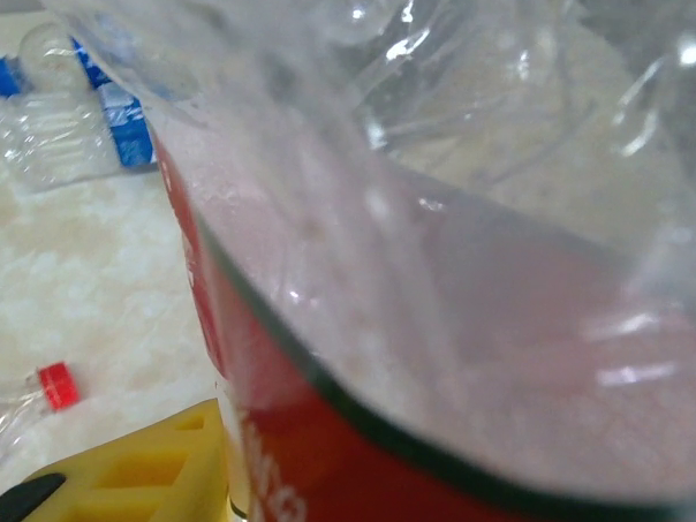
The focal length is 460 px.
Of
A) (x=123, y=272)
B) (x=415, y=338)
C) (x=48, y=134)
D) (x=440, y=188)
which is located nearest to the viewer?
(x=415, y=338)

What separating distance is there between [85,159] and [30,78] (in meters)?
0.081

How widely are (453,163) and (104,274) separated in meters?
0.275

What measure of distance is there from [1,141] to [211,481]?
0.418 m

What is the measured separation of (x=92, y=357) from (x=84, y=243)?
9.1 cm

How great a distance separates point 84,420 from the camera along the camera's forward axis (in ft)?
0.982

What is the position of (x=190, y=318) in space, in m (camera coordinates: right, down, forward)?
(-0.121, 0.044, 0.345)

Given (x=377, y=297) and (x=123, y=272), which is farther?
(x=123, y=272)

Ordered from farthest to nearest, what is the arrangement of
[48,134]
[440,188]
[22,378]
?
[48,134] > [22,378] > [440,188]

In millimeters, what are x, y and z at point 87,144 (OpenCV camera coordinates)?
(-218, -97, 372)

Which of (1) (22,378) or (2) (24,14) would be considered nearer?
(1) (22,378)

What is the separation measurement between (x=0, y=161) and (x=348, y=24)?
1.026ft

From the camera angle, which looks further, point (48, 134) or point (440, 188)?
point (48, 134)

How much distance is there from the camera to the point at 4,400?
0.958 ft

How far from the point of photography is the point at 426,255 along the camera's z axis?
0.611ft

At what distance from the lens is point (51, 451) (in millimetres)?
288

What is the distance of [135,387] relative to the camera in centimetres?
31.6

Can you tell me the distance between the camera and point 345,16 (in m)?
0.218

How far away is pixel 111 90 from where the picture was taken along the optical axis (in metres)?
0.331

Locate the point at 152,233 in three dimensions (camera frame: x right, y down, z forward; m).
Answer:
(-0.159, -0.022, 0.364)

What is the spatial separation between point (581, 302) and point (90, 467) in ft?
0.552

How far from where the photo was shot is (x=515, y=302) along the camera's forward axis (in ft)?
0.571

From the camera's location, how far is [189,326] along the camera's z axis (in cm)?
34.2
